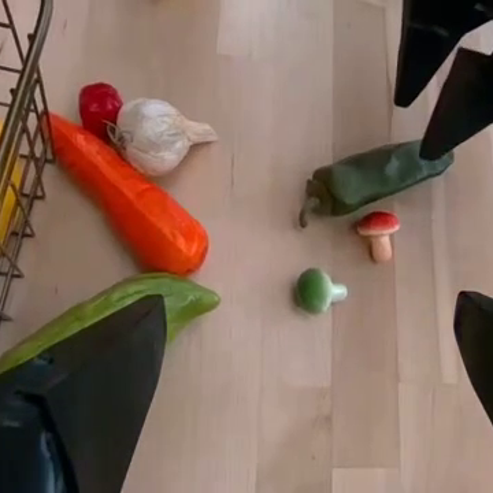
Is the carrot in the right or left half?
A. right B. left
B.
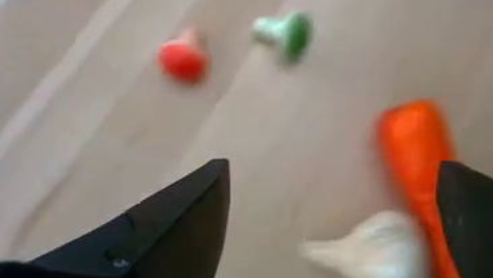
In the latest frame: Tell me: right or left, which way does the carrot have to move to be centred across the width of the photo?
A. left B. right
A.
